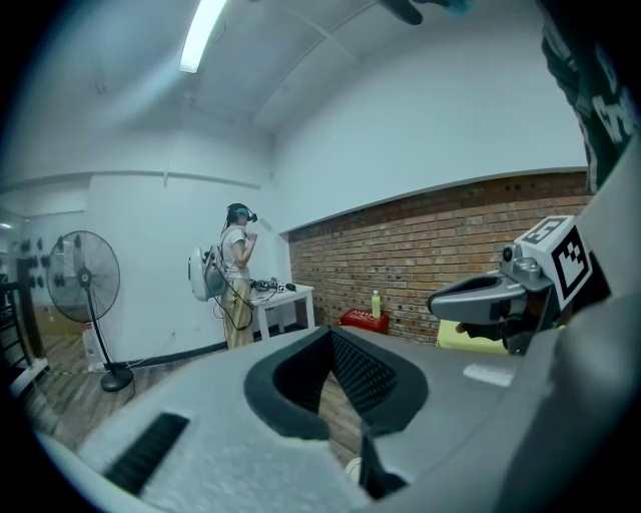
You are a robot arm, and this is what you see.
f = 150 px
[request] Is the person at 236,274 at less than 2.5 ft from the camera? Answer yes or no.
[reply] No
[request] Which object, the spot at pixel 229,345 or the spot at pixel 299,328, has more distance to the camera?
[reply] spot at pixel 299,328
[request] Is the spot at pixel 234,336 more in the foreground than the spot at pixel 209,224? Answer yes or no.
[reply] Yes
